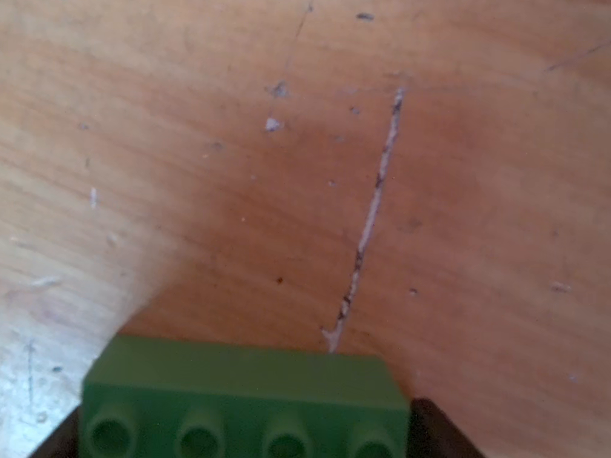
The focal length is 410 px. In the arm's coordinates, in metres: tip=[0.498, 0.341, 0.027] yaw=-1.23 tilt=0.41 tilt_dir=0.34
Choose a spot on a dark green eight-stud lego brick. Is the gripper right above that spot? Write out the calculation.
Dark green eight-stud lego brick: at (244, 442)
Going straight down, the gripper lands at: (260, 426)
Offset right in the image ≈ -0.003 m
Offset up in the image ≈ 0.009 m, after correcting for the viewing angle (in raw pixels, the point is below the landing spot)
Image right, in the arm's axes = (cos(yaw), sin(yaw)) = (cos(-1.23), sin(-1.23)) = (0.334, -0.942)
Image up, in the arm's axes = (-sin(yaw), cos(yaw)) = (0.942, 0.334)
Move = offset right × image right + offset up × image up = -0.003 × (0.334, -0.942) + 0.009 × (0.942, 0.334) = (0.007, 0.006) m
Target = tip + move = (0.498, 0.341) + (0.007, 0.006) = (0.505, 0.347) m
Distance to move = √(0.007² + 0.006²) = 0.009 m
Lined up (within 0.02 m)? 0.009 < 0.02, so yes
